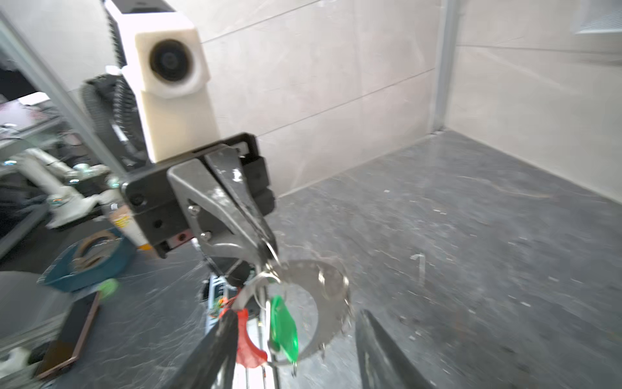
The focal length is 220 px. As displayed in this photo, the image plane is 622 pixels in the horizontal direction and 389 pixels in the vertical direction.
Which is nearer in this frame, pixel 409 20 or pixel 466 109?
pixel 409 20

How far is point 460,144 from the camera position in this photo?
0.676 meters

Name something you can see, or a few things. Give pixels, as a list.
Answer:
- green key (284,328)
- red segment (247,344)

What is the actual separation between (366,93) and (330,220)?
1.342ft

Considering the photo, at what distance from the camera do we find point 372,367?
0.077 metres

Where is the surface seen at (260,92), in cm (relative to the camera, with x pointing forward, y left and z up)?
(62.4, 10.6, 27.3)

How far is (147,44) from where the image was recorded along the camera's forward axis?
10.6cm

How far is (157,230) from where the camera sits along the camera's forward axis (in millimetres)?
153

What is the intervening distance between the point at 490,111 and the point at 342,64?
0.441 meters

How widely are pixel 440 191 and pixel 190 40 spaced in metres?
0.616

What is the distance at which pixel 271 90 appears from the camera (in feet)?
2.060

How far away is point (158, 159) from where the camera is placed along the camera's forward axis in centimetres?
15.2

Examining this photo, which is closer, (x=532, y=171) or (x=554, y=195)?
(x=554, y=195)

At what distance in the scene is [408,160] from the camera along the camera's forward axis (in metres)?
0.684

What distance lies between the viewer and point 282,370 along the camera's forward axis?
0.367 meters

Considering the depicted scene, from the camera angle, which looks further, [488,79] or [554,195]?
[488,79]

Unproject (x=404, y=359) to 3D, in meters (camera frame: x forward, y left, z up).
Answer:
(0.064, -0.032, -0.045)

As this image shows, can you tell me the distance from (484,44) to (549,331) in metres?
0.640
